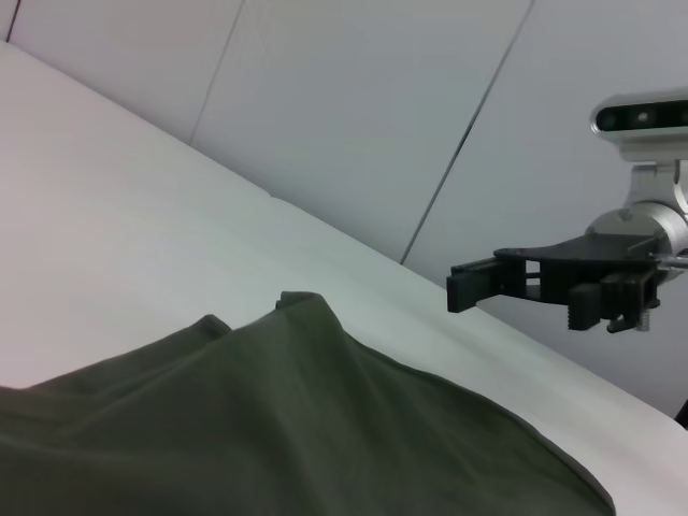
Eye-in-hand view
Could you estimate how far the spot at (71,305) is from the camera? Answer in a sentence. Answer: Its depth is about 38.9 cm.
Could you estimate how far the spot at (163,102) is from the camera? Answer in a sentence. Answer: Its depth is about 104.2 cm.
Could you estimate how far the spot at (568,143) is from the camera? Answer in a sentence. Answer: Its depth is about 82.5 cm.
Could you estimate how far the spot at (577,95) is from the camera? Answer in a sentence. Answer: Its depth is about 81.6 cm.
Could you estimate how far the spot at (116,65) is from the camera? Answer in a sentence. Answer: Its depth is about 106.5 cm.
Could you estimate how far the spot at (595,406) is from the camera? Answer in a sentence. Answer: Its depth is about 67.2 cm.
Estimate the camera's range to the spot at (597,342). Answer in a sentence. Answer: I'd say 83.3 cm.
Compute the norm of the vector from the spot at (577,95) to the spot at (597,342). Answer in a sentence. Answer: My estimate is 31.0 cm.
